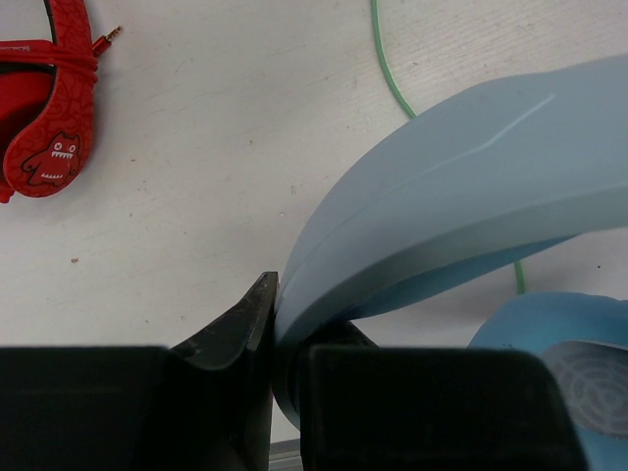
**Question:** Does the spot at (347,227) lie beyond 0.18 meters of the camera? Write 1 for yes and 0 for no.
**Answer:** 0

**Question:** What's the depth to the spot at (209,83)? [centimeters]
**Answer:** 26.9 centimeters or so.

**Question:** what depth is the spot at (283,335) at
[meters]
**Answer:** Close to 0.091 meters.

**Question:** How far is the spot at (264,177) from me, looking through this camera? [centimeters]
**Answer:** Estimated at 28.0 centimeters.

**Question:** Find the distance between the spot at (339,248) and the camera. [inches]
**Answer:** Roughly 3.0 inches.

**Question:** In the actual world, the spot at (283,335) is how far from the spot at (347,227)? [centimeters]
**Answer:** Somewhere around 3.2 centimeters.

